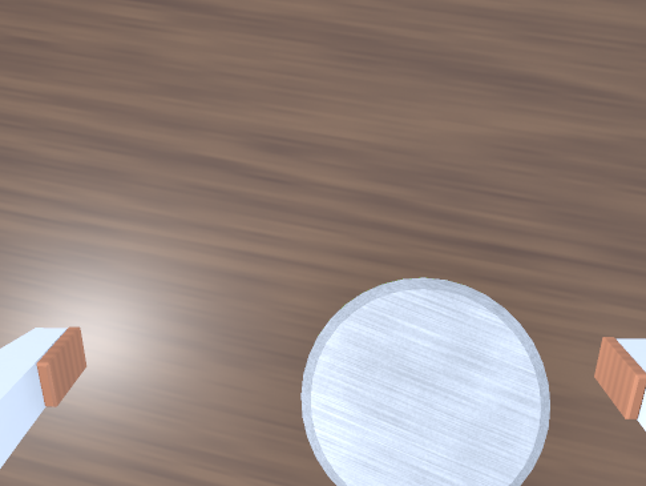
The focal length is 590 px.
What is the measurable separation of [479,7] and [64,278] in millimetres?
208

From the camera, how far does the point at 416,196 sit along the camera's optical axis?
23.9cm

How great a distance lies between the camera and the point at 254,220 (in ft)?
0.81

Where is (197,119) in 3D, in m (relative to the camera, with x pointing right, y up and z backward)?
(-0.054, 0.053, -0.254)

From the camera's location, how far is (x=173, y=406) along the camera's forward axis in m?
0.24

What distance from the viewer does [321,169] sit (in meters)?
0.24

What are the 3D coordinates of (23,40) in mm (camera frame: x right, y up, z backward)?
(-135, 91, -268)

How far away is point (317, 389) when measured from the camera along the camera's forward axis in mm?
201

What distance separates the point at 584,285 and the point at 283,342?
12.1 cm

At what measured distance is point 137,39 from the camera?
0.26 m

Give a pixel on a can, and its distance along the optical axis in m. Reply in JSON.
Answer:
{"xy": [426, 401], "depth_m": 0.196}

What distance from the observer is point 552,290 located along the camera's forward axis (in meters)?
0.23

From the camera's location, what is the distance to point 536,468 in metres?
0.22

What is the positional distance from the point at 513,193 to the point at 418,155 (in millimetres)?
41

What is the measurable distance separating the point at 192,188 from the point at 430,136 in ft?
0.33
